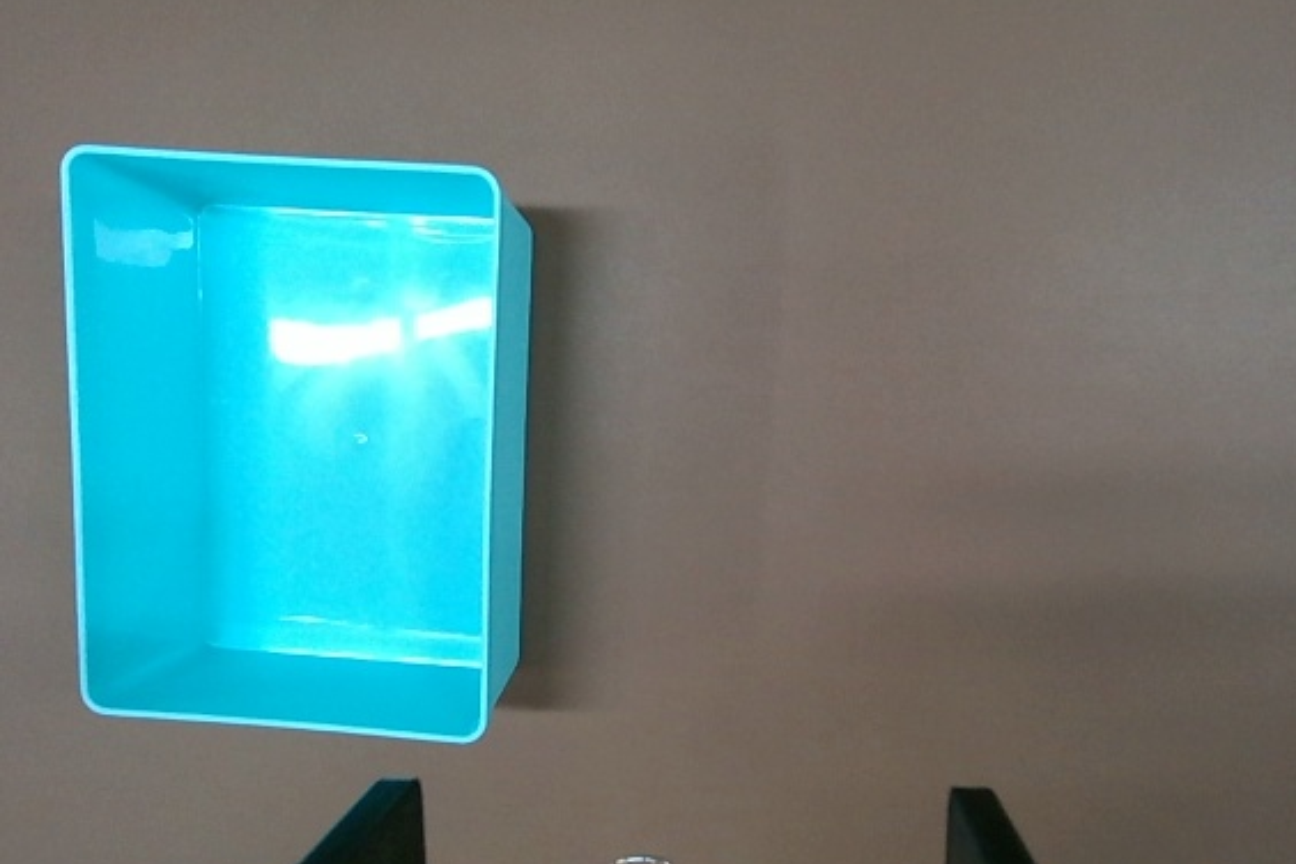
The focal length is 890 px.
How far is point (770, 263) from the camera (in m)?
0.57
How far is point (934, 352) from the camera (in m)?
0.57
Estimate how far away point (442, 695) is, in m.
0.57
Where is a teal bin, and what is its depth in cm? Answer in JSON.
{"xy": [299, 329], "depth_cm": 58.3}
